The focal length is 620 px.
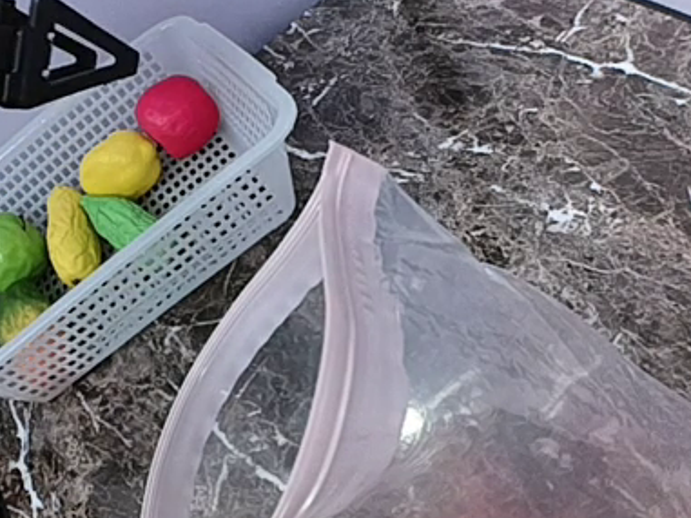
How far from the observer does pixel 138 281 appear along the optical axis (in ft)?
1.378

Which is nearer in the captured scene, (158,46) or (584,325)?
(584,325)

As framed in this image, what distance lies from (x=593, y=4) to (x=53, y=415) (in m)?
0.603

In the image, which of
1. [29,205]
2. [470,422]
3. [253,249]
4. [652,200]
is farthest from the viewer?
[29,205]

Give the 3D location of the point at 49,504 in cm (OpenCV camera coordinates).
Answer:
(-22.2, 19.0, 41.2)

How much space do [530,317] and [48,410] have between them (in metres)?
0.384

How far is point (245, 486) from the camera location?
0.377m

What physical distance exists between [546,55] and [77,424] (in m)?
0.499

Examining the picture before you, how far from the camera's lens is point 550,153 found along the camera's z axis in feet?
1.462

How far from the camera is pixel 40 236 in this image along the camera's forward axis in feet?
1.745

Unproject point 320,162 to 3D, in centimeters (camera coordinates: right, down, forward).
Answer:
(-2.1, -8.2, 52.1)

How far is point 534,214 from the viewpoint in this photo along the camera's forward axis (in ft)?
1.386

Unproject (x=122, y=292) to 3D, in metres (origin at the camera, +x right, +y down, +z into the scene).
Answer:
(-0.157, 0.023, 0.417)

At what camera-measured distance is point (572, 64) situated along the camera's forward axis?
48.7 centimetres

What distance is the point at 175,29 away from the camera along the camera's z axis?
0.547 metres

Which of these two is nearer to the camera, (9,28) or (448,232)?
(9,28)

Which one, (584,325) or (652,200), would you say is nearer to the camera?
(584,325)

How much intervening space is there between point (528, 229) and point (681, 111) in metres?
0.162

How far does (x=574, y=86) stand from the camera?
1.553 feet

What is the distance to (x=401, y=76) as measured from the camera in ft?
1.796

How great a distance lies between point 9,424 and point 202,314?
20.6 cm

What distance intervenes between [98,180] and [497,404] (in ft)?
1.283

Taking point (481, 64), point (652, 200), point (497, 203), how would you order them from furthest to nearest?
1. point (481, 64)
2. point (497, 203)
3. point (652, 200)
